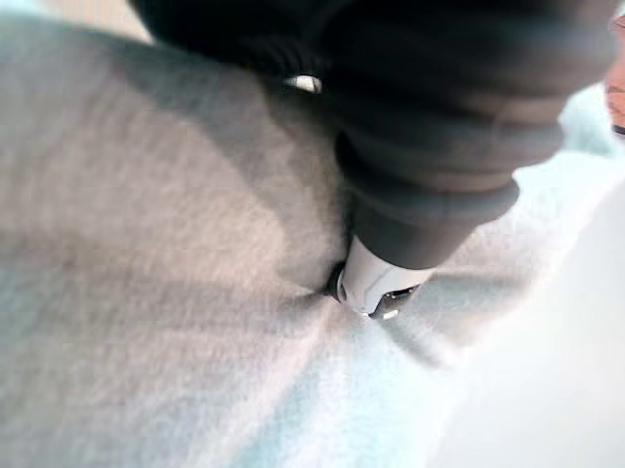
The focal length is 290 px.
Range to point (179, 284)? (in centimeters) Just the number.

7

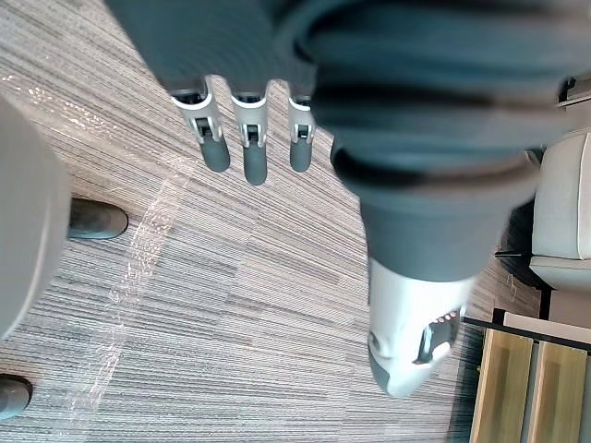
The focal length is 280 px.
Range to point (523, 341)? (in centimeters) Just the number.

112

